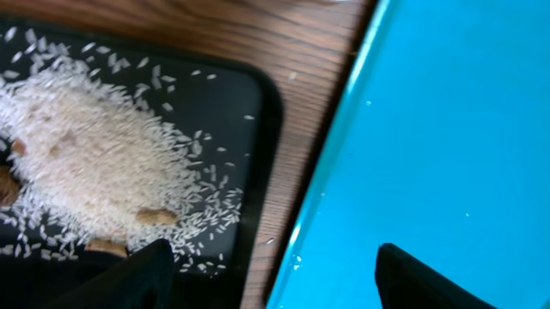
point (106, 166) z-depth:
182 mm
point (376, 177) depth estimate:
208 mm
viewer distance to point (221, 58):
169 mm
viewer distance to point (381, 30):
164 mm
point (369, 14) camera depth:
166 mm
